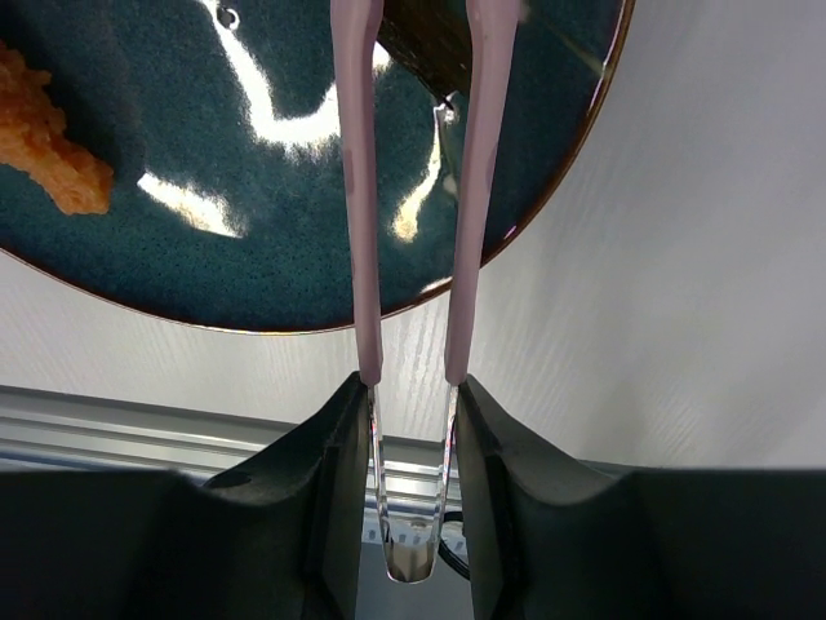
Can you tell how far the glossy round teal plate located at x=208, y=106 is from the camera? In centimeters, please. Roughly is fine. 15
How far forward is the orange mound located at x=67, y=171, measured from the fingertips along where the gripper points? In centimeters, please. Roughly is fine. 4
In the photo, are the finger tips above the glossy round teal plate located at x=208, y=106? no
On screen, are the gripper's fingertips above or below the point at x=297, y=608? above
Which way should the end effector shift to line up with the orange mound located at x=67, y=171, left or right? left
